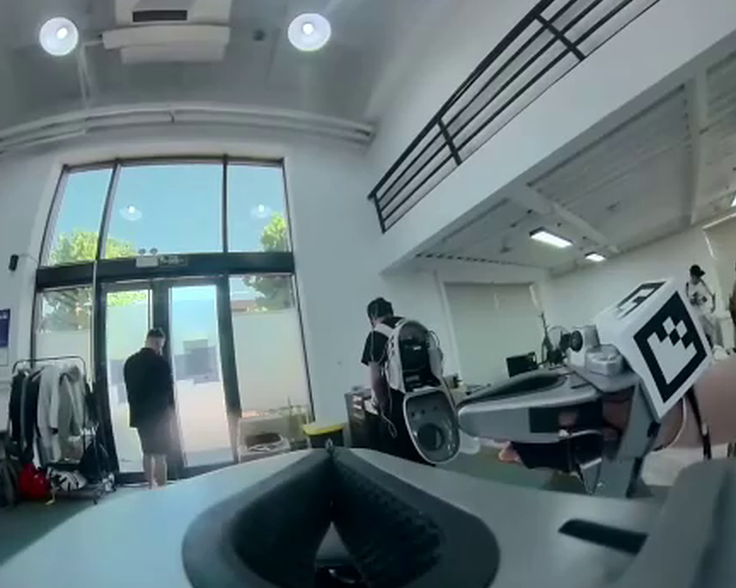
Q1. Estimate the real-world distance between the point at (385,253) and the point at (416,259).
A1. Close to 0.76 metres.

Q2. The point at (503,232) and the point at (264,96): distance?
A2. It comes to 4.87 metres.

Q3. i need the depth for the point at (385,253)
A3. Approximately 4.50 metres.

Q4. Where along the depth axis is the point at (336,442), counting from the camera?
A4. I'd say 2.83 metres.

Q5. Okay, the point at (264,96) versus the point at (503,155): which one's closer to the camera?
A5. The point at (503,155), it seems.

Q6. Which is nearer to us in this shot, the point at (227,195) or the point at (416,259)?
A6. The point at (227,195) is closest.

